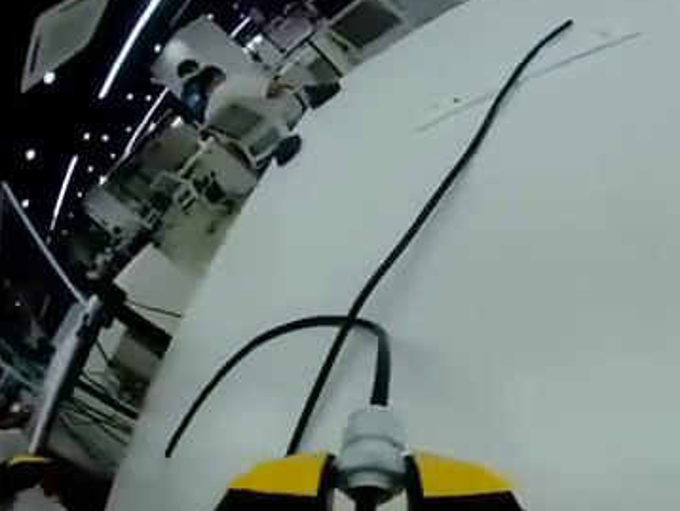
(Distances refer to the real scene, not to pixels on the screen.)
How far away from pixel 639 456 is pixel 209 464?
345 mm

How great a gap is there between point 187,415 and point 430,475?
0.394 meters

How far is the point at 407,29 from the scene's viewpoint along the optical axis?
211.8cm

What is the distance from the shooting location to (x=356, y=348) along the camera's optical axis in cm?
28.8

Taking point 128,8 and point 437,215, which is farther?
point 128,8

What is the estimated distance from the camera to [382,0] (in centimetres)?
198.0

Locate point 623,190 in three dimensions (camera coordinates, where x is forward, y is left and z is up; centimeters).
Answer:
(20.0, -17.3, 4.3)

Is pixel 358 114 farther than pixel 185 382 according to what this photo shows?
Yes

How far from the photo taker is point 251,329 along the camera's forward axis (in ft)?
1.418

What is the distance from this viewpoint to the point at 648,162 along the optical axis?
0.195m

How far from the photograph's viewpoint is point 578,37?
14.01 inches

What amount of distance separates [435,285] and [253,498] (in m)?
0.214

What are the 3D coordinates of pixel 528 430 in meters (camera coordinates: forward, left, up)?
(0.159, -0.087, -0.082)

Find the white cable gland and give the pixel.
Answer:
(373, 443)

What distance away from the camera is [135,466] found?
17.38 inches

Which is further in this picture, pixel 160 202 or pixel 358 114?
pixel 160 202

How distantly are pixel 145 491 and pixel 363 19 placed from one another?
245.3 centimetres

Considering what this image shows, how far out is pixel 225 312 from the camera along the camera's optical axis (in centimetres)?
52.5
